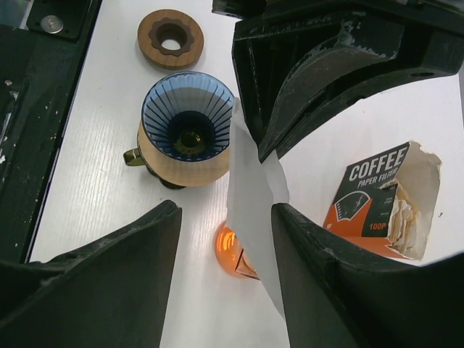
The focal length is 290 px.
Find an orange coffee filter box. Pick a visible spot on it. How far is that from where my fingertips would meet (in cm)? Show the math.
Where the fingertips would meet: pixel (225, 207), depth ≈ 14.9 cm
Orange coffee filter box: pixel (382, 208), depth ≈ 34.3 cm
Ahead = object depth - fingertip depth = 34.3 - 14.9 = 19.4 cm
Right of the fingertips ≈ 18.7 cm
Down from the fingertips ≈ 2.6 cm
Straight-line distance = sqrt(ahead^2 + right^2 + down^2) = sqrt(19.4^2 + 18.7^2 + 2.6^2) = 27.1 cm
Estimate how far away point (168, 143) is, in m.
0.299
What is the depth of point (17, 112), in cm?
37.9
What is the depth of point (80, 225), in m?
0.368
